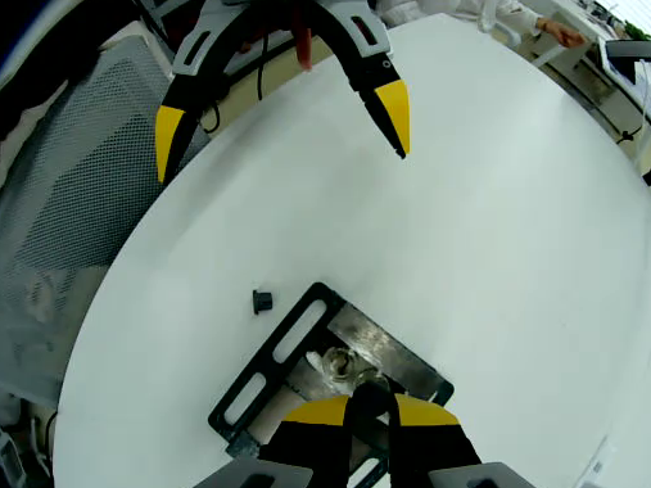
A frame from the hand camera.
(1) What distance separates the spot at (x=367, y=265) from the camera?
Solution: ~0.205 m
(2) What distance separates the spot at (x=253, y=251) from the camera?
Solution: ~0.213 m
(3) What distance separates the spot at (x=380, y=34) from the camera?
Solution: ~0.130 m
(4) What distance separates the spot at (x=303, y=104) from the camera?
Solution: ~0.260 m
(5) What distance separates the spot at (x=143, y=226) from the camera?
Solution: ~0.232 m
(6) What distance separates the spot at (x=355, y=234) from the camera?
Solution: ~0.213 m
